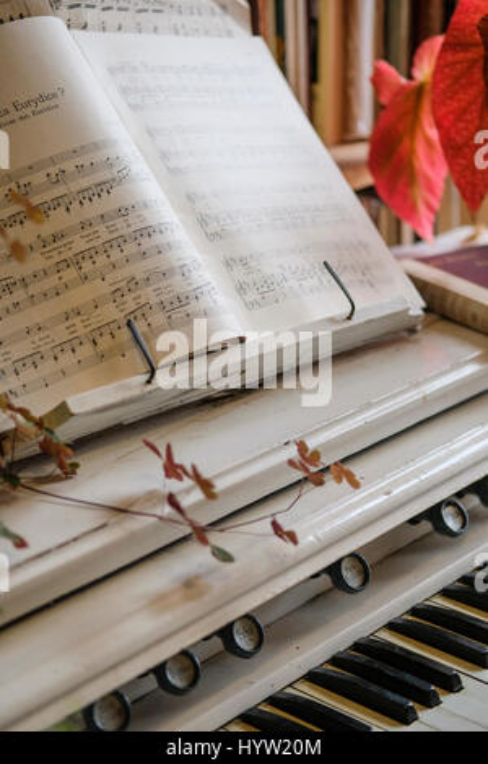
Looking at the black piano key at column 365, row 694 and the sheet music page at column 248, row 176, the one further back is the sheet music page.
Between the sheet music page at column 248, row 176 and the red leaf at column 410, row 145, the distance is 0.8 feet.
The surface at column 200, row 21 sits 4.1 feet from the camera.
Out of the surface at column 231, row 455 and the surface at column 358, row 249, closest to the camera is the surface at column 231, row 455.
Looking through the camera, the red leaf at column 410, row 145 is about 4.5 feet away.
Along the camera's viewing axis, the surface at column 233, row 340 is 3.6 feet out.
